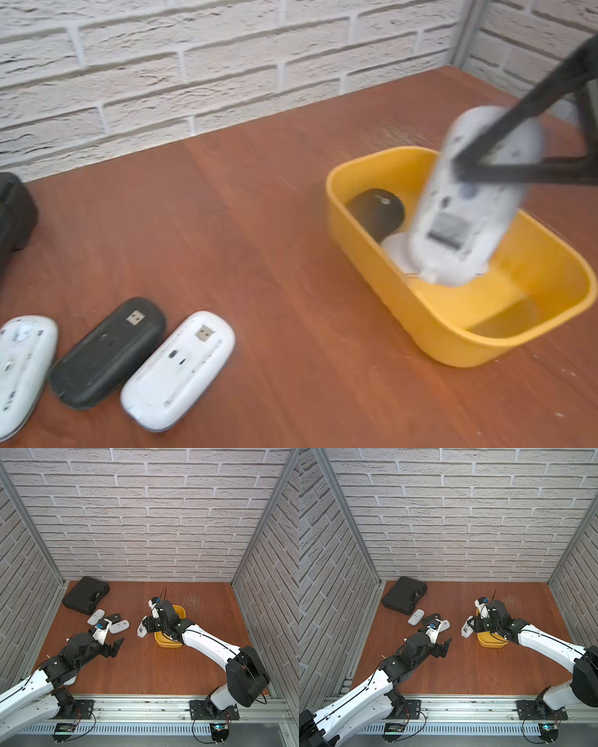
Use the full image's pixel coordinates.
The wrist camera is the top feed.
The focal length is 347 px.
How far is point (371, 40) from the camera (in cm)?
66.0
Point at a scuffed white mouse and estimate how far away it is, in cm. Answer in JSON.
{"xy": [7, 379], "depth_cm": 29.5}
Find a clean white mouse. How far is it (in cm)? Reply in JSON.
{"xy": [179, 372], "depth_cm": 29.6}
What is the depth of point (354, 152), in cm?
54.3
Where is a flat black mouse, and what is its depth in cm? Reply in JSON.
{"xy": [110, 353], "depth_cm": 30.7}
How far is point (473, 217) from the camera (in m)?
0.248
